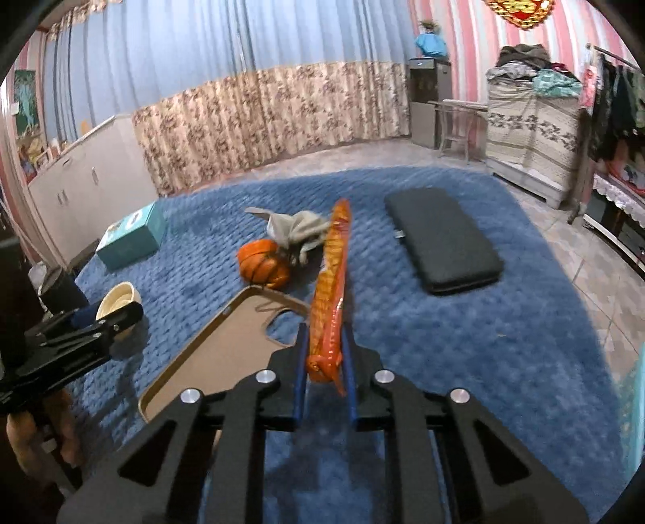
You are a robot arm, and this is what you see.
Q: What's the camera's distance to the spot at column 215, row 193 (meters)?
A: 0.385 m
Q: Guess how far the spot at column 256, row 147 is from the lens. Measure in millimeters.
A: 2088 mm
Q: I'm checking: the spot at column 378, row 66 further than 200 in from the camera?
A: no
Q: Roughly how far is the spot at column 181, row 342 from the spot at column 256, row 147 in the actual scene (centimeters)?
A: 229.3 cm
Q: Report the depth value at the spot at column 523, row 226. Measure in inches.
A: 8.9 in
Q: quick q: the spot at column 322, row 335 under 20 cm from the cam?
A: yes
